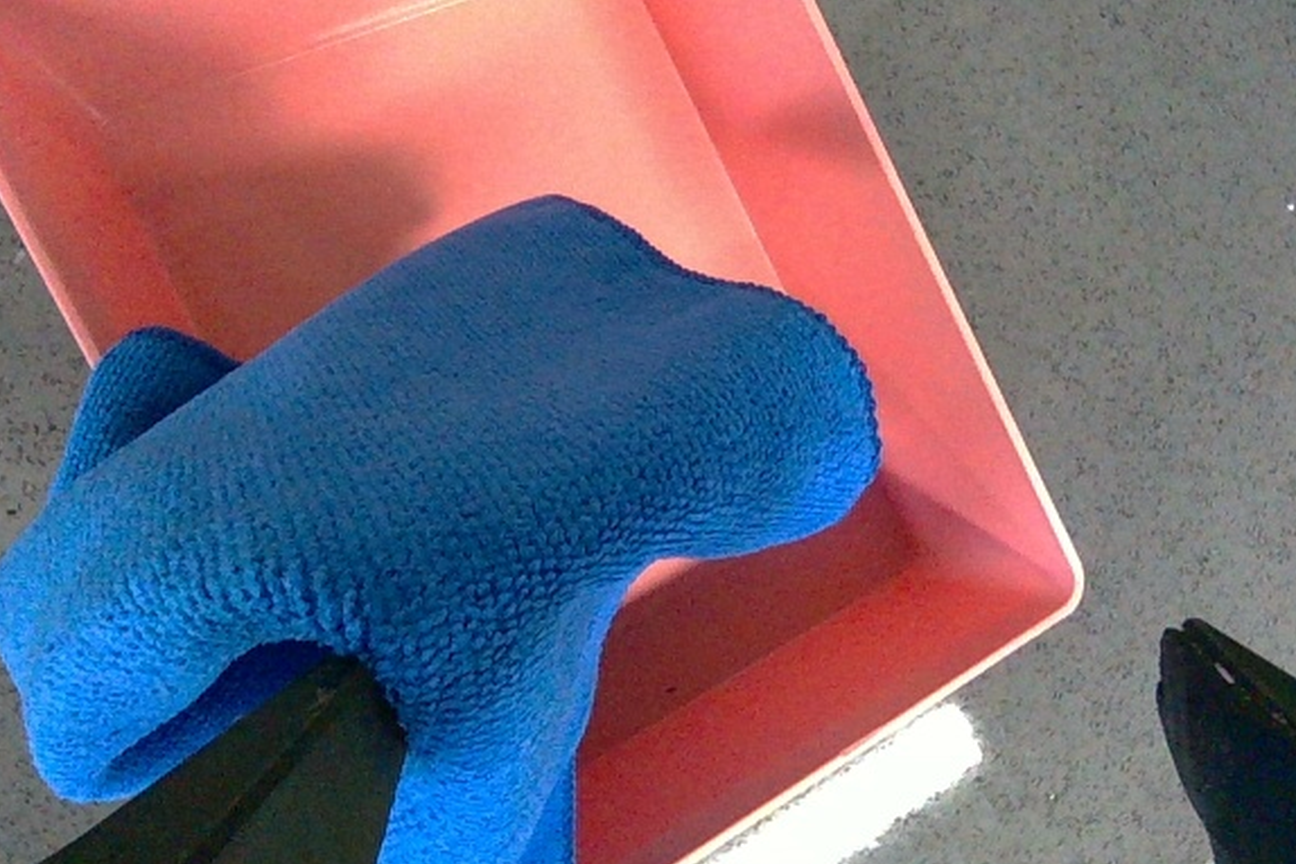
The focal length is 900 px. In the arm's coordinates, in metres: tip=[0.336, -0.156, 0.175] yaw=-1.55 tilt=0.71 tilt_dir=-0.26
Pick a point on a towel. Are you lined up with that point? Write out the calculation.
Towel: at (450, 544)
Going straight down, the gripper lands at: (552, 594)
Gap right in the picture: about -0.035 m
Gap up in the picture: about 0.010 m
Picture right, in the arm's axes = (cos(yaw), sin(yaw)) = (cos(-1.55), sin(-1.55)) = (0.021, -1.000)
Picture up, in the arm's axes = (-sin(yaw), cos(yaw)) = (1.000, 0.021)
Move = gap right * picture right + gap up * picture up = -0.035 * (0.021, -1.000) + 0.010 * (1.000, 0.021) = (0.009, 0.035) m
New position = tip + move = (0.336, -0.156) + (0.009, 0.035) = (0.345, -0.121) m
Length of the move = sqrt(0.009^2 + 0.035^2) = 0.036 m
Lined up (within 0.02 m)? 0.036 >= 0.02, so no
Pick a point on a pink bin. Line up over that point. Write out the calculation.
Pink bin: at (879, 321)
Going straight down, the gripper lands at: (552, 594)
Gap right in the picture: about 0.108 m
Gap up in the picture: about 0.102 m
Picture right, in the arm's axes = (cos(yaw), sin(yaw)) = (cos(-1.55), sin(-1.55)) = (0.021, -1.000)
Picture up, in the arm's axes = (-sin(yaw), cos(yaw)) = (1.000, 0.021)
Move = gap right * picture right + gap up * picture up = 0.108 * (0.021, -1.000) + 0.102 * (1.000, 0.021) = (0.104, -0.106) m
New position = tip + move = (0.336, -0.156) + (0.104, -0.106) = (0.440, -0.262) m
Length of the move = sqrt(0.104^2 + (-0.106)^2) = 0.148 m
Lined up before moving (within 0.02 m)? 0.148 >= 0.02, so no
